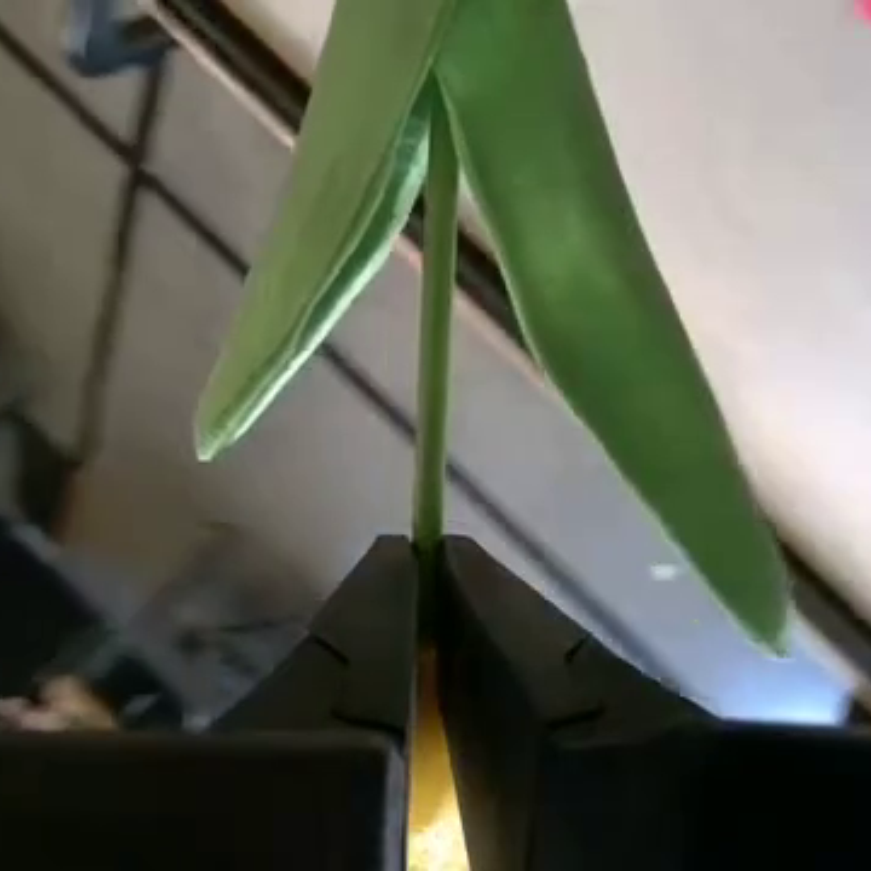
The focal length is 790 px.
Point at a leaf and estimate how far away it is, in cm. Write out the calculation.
Location: (535, 153)
Opposite edges: (539, 357), (674, 305)
Size in pixels = sqrt((674 - 539)^2 + (357 - 305)^2) = 145 px
Physical size: about 1.5 cm
Distance from the camera = focal length * physical size / size in pixels = 790 * 1.5 / 145 = 8.2 cm
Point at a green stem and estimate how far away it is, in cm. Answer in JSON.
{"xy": [439, 240], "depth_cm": 9.5}
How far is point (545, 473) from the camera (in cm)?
178.8
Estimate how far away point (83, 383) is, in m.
3.147
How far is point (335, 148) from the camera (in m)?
0.094
